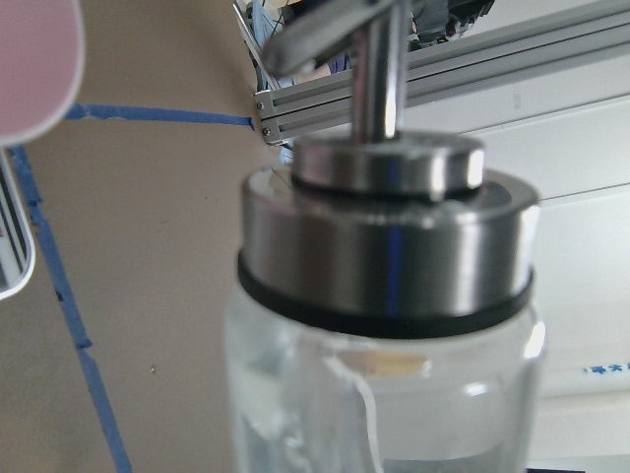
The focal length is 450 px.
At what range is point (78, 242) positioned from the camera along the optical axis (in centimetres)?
25.6

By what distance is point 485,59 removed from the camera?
1.681 feet

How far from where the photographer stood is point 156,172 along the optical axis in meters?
0.343

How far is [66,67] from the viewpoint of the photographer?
4.00 inches

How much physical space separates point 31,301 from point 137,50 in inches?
8.51

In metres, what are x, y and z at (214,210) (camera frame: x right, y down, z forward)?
(-0.095, -0.023, 0.421)

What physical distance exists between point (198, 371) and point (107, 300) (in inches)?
4.23

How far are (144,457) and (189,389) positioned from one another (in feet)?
0.209

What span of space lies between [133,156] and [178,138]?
0.071 metres

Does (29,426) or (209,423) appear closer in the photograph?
(29,426)

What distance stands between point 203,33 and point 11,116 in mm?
434

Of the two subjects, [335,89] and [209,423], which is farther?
[335,89]

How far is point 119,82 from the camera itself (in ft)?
1.054

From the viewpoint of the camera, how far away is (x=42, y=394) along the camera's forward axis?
216mm

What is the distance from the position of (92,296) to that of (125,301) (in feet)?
0.093

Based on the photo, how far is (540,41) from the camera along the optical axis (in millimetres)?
503

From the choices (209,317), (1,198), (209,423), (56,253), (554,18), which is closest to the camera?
(1,198)

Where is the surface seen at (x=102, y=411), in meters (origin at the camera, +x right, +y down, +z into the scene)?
(-0.117, 0.097, 0.250)

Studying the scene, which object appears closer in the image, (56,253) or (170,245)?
(56,253)

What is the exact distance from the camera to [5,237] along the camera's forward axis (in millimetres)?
192

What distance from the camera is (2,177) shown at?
0.646 ft

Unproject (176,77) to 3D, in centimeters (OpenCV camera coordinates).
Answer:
(-12.3, -13.9, 40.1)

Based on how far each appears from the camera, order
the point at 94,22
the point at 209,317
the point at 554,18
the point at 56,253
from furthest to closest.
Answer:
1. the point at 554,18
2. the point at 209,317
3. the point at 94,22
4. the point at 56,253
